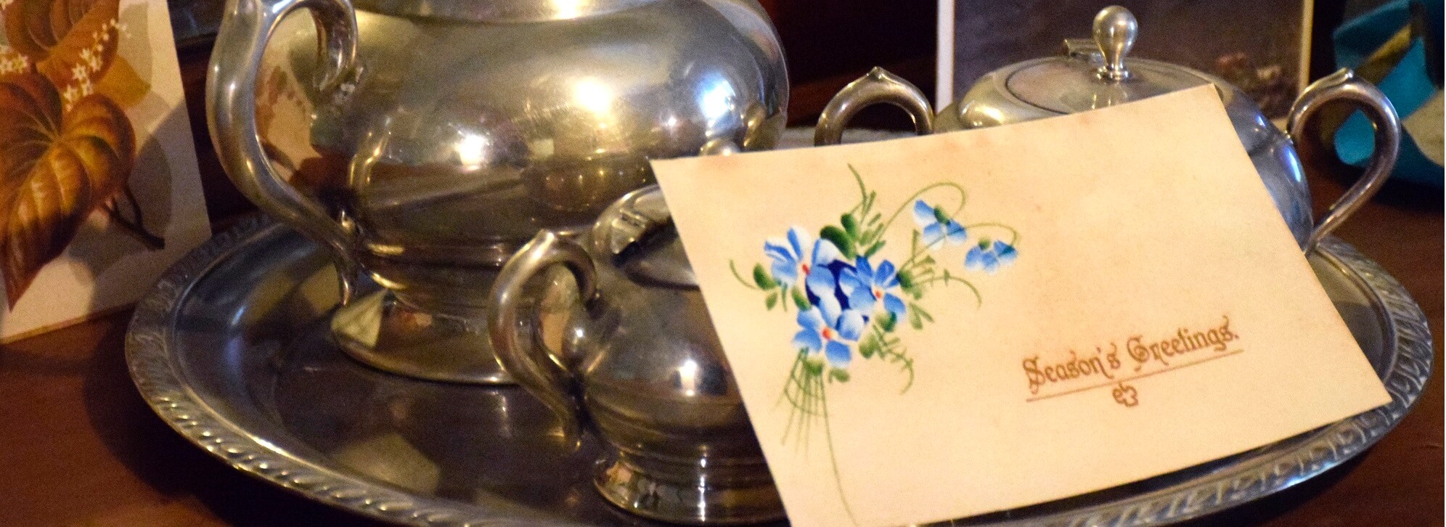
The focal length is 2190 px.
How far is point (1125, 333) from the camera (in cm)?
53.4
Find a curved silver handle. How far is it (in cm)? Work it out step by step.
Pixel: (525, 333)
Endpoints: (534, 238), (565, 440)
Span in pixels = √((565 − 534)² + (440 − 238)²) = 204 px
Physical span ≈ 5.0 cm
Depth = focal length × physical span / span in pixels = 2190 × 5.0 / 204 = 53.7 cm
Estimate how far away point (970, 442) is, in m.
0.517
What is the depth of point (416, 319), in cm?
67.0
